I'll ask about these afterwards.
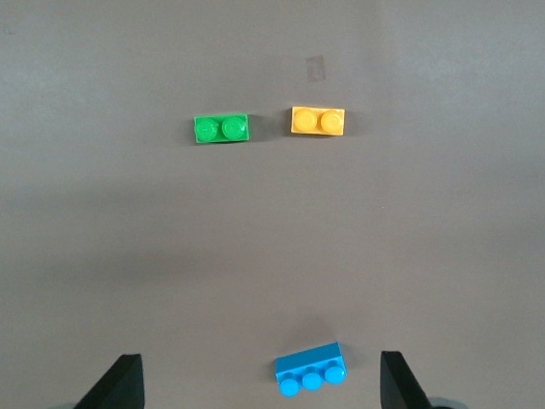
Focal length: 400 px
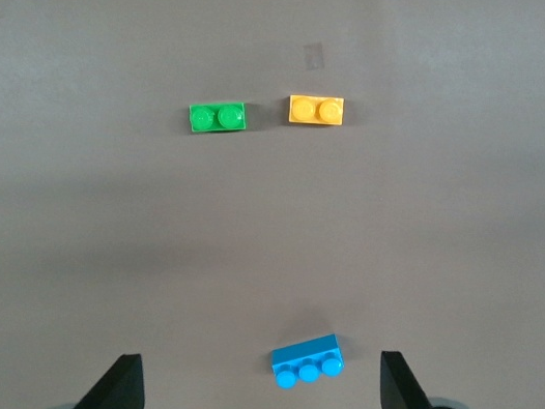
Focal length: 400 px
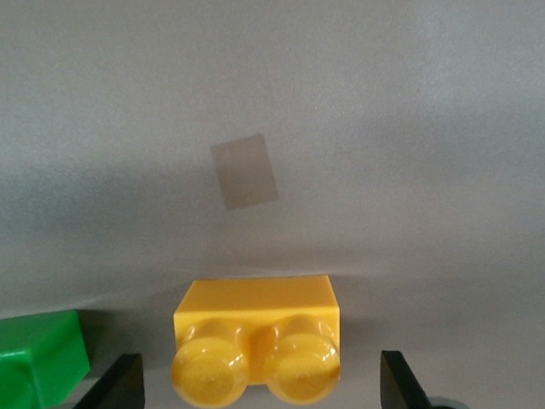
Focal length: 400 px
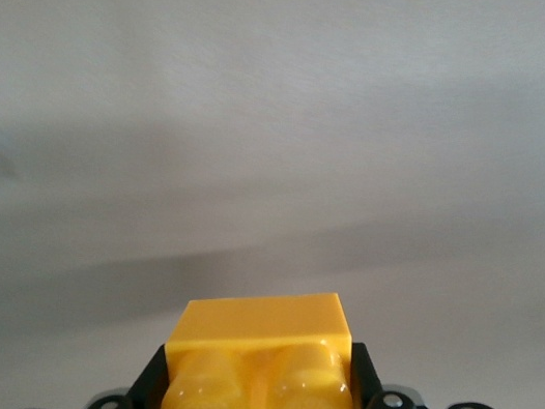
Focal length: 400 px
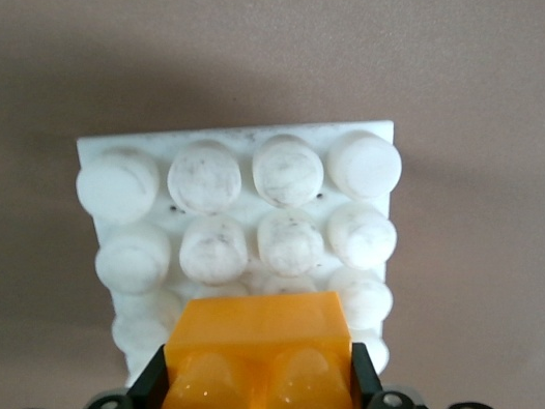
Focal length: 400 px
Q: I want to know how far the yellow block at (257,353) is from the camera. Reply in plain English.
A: The depth of the yellow block at (257,353) is 129 mm.
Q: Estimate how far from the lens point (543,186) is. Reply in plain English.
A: Point (543,186) lies at roughly 198 mm from the camera.
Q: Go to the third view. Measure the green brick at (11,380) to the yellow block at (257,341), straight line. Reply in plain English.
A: The distance separating the green brick at (11,380) and the yellow block at (257,341) is roughly 88 mm.
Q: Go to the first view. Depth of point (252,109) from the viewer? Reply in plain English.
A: The distance from the camera to point (252,109) comes out to 510 mm.
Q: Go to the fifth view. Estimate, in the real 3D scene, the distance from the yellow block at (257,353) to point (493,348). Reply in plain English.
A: distance from the yellow block at (257,353) to point (493,348) is roughly 176 mm
